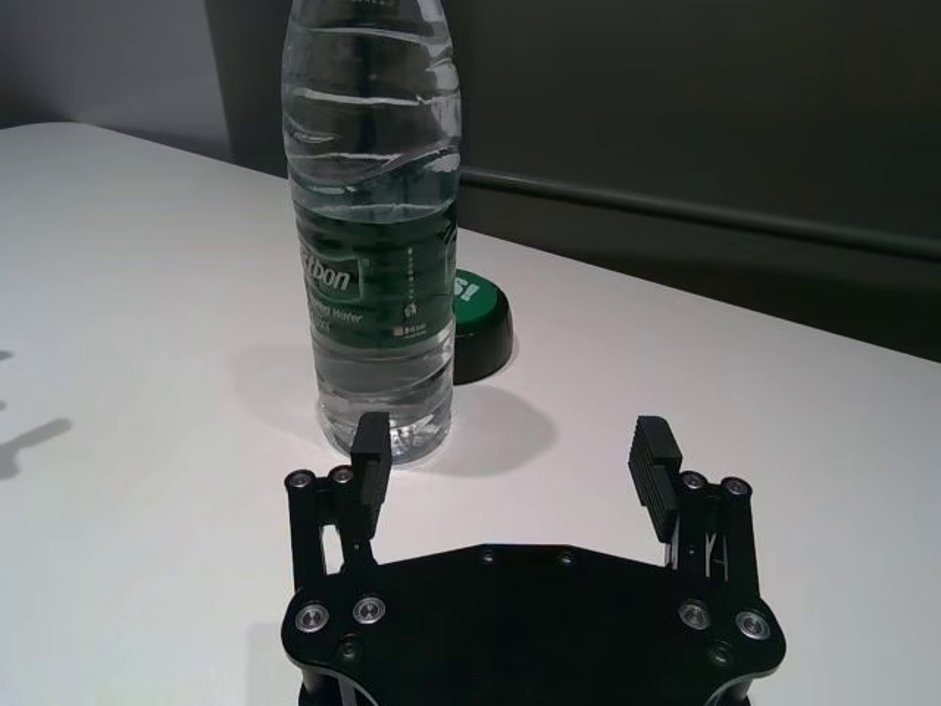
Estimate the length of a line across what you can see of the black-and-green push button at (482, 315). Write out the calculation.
Actual size ~ 6.2 cm
Opposite edges: (482, 276), (484, 376)
Size in pixels = sqrt((484 - 482)**2 + (376 - 276)**2) = 100 px
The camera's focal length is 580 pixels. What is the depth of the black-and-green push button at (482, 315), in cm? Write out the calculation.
Depth = focal length * actual size / size in pixels = 580 * 6.2 / 100 = 36.0 cm
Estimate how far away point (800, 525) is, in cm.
27.1
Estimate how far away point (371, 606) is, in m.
0.10
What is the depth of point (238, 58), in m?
0.61
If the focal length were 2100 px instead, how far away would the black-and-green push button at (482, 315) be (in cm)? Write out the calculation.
Depth = focal length * actual size / size in pixels = 2100 * 6.2 / 100 = 130.2 cm
